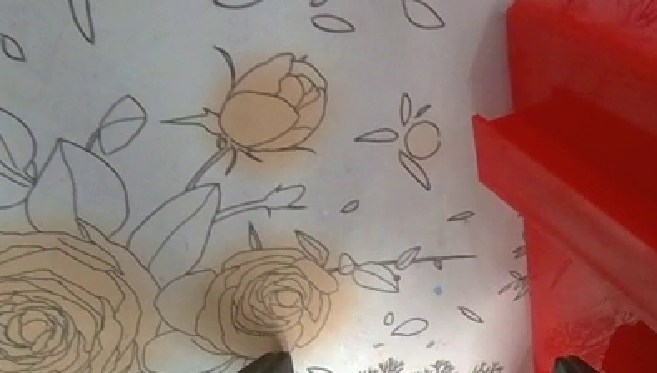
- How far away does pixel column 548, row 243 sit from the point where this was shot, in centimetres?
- It's 14.3cm away.
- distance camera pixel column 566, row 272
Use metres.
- 0.138m from the camera.
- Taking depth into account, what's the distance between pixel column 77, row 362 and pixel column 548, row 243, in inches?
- Straight line: 3.7in.
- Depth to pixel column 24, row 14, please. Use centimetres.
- Roughly 11.1cm from the viewpoint.
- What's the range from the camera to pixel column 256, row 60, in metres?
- Estimated at 0.123m.
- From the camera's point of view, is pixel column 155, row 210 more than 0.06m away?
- Yes
